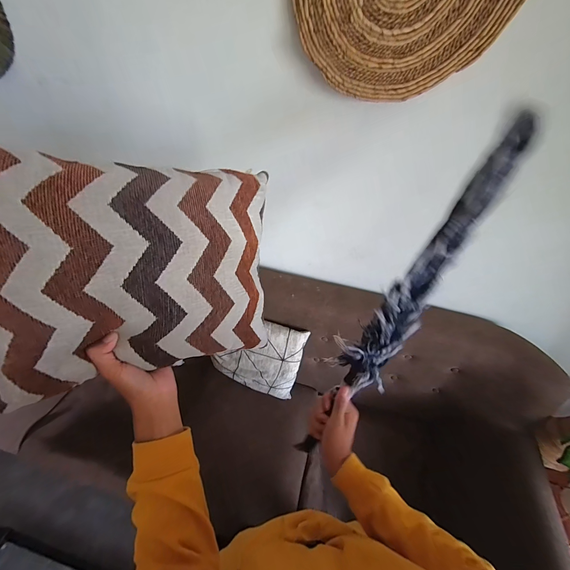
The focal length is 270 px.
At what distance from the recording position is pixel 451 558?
34.9cm

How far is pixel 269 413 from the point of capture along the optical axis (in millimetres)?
1028

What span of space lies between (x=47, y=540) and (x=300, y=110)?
186.4 cm

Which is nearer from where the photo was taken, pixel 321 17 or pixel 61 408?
pixel 321 17

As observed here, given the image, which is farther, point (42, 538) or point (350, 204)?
point (42, 538)

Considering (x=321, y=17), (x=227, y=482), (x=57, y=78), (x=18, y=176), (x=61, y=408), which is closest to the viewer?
(x=18, y=176)

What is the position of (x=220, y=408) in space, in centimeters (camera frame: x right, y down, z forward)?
(-24.9, 47.4, 103.9)

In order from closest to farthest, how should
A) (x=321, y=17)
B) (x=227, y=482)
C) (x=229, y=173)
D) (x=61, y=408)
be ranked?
(x=229, y=173) → (x=321, y=17) → (x=227, y=482) → (x=61, y=408)

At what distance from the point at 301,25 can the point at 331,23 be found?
53 millimetres

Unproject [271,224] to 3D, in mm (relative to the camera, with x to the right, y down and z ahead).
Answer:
(-45, -196, 891)

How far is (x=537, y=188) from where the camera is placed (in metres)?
0.90

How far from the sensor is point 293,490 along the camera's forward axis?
35.98 inches

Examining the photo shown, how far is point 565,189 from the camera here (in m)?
0.83

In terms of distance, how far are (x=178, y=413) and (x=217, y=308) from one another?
152 millimetres

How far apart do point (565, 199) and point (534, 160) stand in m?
0.16

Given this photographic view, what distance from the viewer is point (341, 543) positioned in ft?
1.16

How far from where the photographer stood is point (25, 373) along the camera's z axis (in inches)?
11.45

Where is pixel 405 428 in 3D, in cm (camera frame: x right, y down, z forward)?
(46.3, 55.2, 104.5)

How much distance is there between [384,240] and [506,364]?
0.53 m

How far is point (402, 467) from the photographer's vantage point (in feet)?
3.34

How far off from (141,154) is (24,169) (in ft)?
1.99

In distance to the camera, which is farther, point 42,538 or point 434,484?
point 42,538

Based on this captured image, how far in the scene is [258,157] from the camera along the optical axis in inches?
30.53
